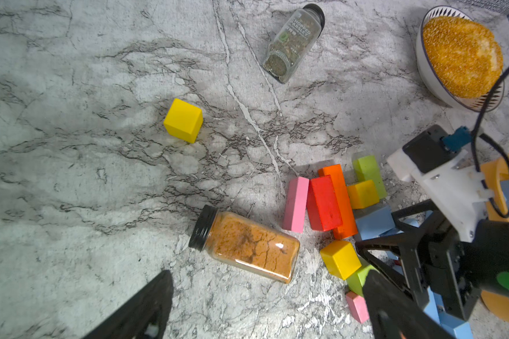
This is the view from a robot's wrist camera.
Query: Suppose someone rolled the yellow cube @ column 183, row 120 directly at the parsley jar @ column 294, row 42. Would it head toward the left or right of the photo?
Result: right
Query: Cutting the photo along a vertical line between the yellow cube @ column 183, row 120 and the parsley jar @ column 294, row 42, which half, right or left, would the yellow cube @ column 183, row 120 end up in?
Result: left
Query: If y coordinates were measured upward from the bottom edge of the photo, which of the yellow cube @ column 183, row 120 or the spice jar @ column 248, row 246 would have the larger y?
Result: the yellow cube
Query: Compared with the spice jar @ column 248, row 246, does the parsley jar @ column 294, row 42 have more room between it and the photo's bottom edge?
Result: yes
